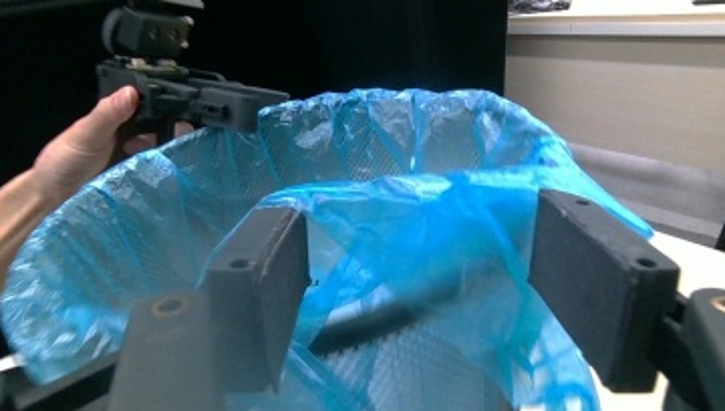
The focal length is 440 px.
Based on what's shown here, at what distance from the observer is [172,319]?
0.065 meters

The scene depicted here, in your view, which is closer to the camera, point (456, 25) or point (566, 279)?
point (566, 279)

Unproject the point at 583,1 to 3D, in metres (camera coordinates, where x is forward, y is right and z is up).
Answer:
(1.872, 0.983, 0.911)

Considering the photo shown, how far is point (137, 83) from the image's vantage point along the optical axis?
0.297 metres

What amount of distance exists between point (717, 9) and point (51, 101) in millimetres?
1932

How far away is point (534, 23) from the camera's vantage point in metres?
1.642

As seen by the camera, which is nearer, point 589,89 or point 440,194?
point 440,194

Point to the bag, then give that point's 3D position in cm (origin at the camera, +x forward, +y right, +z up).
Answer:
[409,224], at (12.6, 1.4, -0.5)

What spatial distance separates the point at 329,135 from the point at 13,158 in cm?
132.9

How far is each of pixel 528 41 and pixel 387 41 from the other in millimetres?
573

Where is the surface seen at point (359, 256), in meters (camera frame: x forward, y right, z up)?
(0.134, -0.001, -0.016)

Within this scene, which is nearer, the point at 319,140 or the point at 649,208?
the point at 319,140

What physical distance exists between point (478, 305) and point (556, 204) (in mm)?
59

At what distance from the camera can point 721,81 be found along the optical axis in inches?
49.07

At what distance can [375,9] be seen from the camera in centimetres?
174.6

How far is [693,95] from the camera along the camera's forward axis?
1321mm

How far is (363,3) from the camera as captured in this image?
1.704m

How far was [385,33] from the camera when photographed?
1.811 metres
